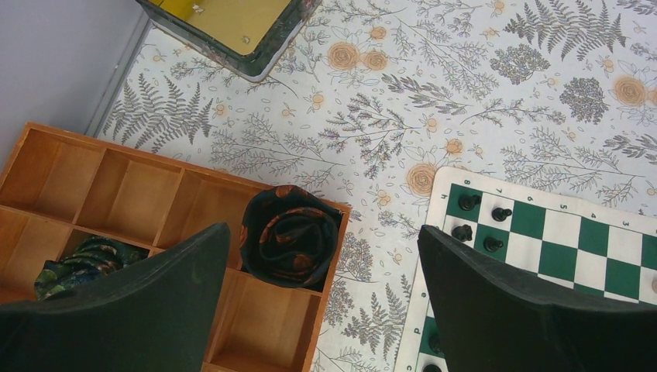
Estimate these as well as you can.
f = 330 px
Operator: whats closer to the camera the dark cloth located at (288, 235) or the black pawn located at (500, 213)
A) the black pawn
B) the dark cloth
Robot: B
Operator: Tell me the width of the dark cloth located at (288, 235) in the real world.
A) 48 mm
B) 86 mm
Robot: B
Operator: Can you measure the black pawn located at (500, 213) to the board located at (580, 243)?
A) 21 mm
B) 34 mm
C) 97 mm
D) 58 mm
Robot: C
